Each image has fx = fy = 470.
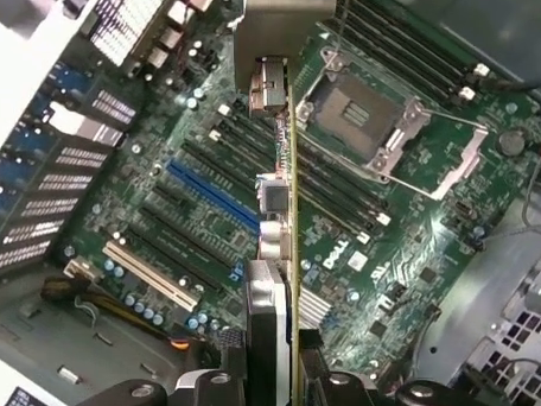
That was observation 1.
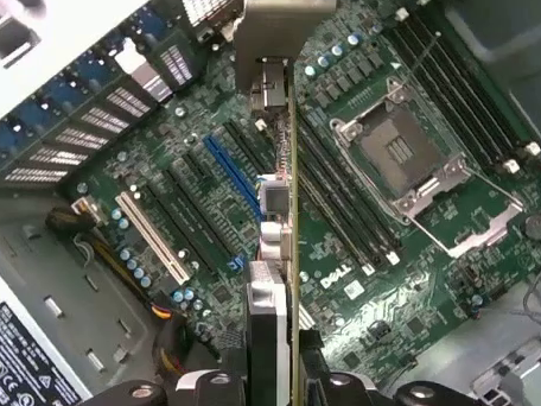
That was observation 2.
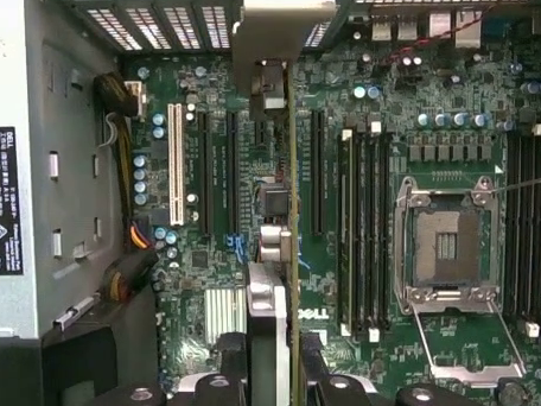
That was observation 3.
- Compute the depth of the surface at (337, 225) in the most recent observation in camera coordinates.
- approximately 35.2 centimeters
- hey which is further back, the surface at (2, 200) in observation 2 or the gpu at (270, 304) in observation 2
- the surface at (2, 200) in observation 2
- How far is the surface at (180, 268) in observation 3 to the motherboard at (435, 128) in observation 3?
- approximately 21.5 centimeters
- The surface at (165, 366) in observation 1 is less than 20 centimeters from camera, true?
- no
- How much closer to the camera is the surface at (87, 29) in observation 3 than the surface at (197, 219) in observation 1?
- 11.1 centimeters
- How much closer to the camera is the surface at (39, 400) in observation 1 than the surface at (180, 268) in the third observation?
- 11.5 centimeters
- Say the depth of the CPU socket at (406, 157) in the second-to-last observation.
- approximately 38.3 centimeters
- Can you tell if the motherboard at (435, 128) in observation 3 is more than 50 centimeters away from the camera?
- no
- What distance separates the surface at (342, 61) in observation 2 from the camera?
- approximately 37.8 centimeters
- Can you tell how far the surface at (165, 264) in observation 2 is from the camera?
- approximately 36.5 centimeters
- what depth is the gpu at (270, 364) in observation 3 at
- approximately 12.9 centimeters
